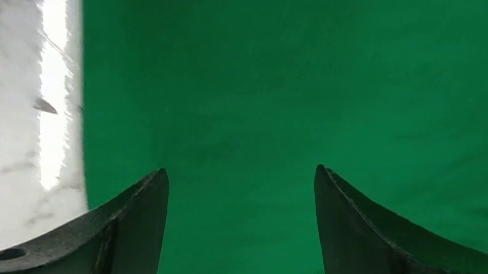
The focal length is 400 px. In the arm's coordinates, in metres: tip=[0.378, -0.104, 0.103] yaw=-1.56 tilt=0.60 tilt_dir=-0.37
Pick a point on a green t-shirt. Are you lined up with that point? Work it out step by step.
Green t-shirt: at (320, 36)
Where the gripper would land, going straight down: (204, 116)
Gap right in the picture ≈ 0.066 m
Gap up in the picture ≈ 0.042 m
Picture right, in the arm's axes = (cos(yaw), sin(yaw)) = (cos(-1.56), sin(-1.56)) = (0.011, -1.000)
Picture up, in the arm's axes = (-sin(yaw), cos(yaw)) = (1.000, 0.011)
Move = gap right × picture right + gap up × picture up = 0.066 × (0.011, -1.000) + 0.042 × (1.000, 0.011) = (0.043, -0.066) m
New position = tip + move = (0.378, -0.104) + (0.043, -0.066) = (0.421, -0.170) m
Distance to move = √(0.043² + (-0.066)²) = 0.079 m
Lined up (within 0.02 m)? 0.079 ≥ 0.02, so no
